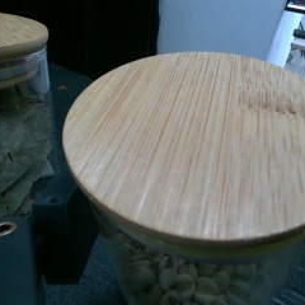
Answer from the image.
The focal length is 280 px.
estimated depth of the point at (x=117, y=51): 161 centimeters.
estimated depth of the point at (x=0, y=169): 13 centimeters.
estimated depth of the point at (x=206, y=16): 158 centimeters.
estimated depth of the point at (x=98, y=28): 149 centimeters.
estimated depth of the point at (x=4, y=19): 13 centimeters.
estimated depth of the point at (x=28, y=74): 12 centimeters.
